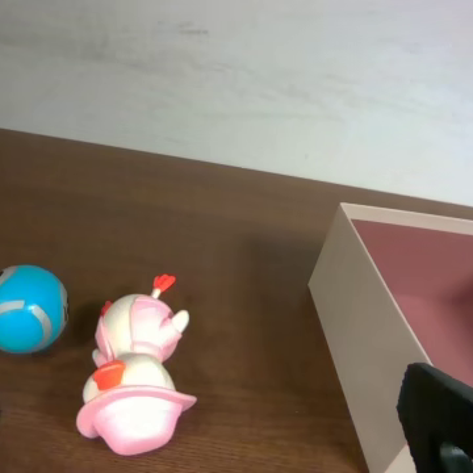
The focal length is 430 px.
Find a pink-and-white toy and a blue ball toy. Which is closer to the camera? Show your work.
Pink-and-white toy: pixel (134, 406), depth ≈ 22.8 cm
Blue ball toy: pixel (22, 300), depth ≈ 26.5 cm
Comparison: 22.8 < 26.5
Closer: pink-and-white toy
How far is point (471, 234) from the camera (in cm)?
37.3
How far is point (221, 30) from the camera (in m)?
0.54
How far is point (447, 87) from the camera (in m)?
0.56
